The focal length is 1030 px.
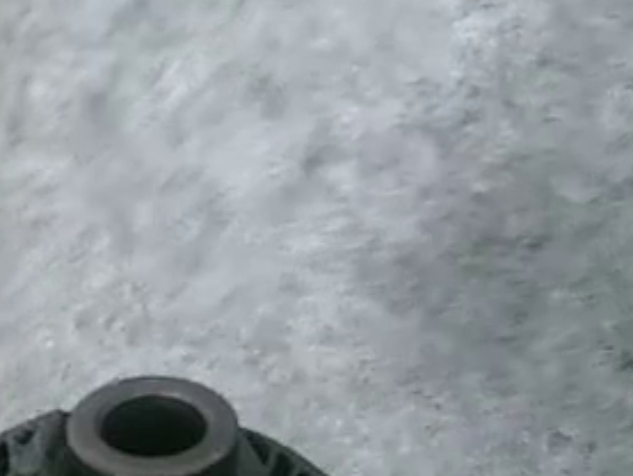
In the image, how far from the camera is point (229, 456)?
115 millimetres

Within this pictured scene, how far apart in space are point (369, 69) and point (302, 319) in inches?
2.47

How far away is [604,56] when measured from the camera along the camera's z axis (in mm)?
237

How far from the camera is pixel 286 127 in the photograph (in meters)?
0.252

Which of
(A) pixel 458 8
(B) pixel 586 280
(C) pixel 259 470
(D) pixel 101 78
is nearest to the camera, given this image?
(C) pixel 259 470

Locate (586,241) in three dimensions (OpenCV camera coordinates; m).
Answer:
(0.056, 0.001, 0.225)

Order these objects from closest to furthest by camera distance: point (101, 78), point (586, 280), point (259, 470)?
1. point (259, 470)
2. point (586, 280)
3. point (101, 78)

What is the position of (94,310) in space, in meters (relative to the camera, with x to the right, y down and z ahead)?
(-0.055, 0.018, 0.250)

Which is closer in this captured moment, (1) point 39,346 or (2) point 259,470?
(2) point 259,470

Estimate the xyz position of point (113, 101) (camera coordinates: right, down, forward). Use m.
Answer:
(-0.053, -0.036, 0.269)

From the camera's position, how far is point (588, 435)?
0.212m

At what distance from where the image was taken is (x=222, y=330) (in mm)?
240

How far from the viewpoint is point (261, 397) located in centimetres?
23.2

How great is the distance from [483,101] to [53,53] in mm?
118

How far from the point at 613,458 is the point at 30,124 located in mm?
167

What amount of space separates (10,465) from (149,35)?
178 millimetres

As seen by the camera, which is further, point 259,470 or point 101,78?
point 101,78

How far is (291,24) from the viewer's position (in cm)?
26.2

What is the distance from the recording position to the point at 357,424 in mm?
224

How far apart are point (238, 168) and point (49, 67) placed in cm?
6.7

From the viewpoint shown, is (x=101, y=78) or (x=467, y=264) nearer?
(x=467, y=264)

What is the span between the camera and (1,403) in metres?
0.249
